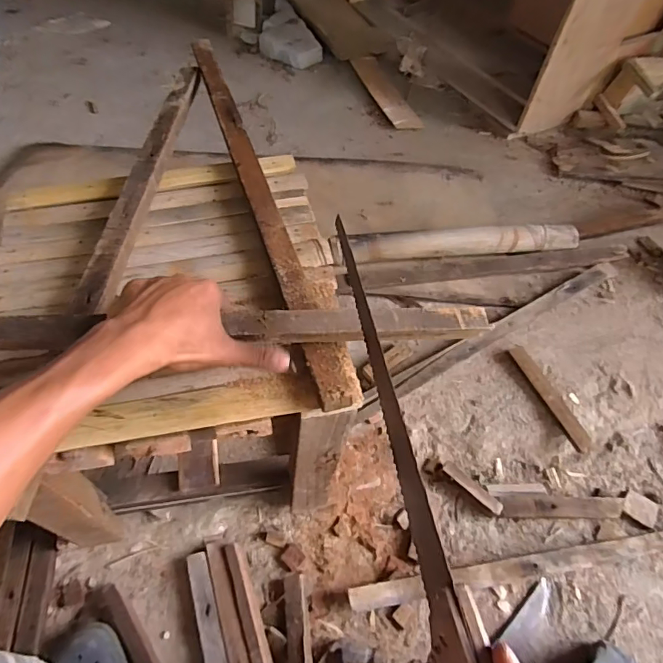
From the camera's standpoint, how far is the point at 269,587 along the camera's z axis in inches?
29.43

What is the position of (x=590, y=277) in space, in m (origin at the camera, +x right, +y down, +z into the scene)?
(0.553, -0.121, 1.067)

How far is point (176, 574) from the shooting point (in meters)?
0.733

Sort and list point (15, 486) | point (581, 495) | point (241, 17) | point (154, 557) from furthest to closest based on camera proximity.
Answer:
1. point (241, 17)
2. point (581, 495)
3. point (154, 557)
4. point (15, 486)

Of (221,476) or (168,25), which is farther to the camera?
(168,25)

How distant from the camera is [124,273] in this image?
0.510m

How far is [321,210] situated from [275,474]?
1.976ft

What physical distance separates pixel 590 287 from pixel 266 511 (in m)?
0.813

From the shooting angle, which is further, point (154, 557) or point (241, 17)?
point (241, 17)

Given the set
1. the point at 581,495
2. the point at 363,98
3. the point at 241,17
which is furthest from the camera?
the point at 241,17

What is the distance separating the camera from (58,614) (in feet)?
2.279

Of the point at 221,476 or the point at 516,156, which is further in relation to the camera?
the point at 516,156

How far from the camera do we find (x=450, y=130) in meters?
1.386

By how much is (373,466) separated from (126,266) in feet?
1.769

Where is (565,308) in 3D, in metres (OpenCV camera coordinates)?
(0.488, -0.053, 1.042)

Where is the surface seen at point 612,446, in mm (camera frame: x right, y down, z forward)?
(502, 204, 915)

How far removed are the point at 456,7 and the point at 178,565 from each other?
6.059 feet

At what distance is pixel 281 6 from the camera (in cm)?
169.0

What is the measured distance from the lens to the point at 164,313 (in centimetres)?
36.3

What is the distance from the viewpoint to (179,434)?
1.440ft

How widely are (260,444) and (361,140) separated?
36.37 inches

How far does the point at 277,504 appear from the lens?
79.3cm

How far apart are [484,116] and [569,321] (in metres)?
0.726
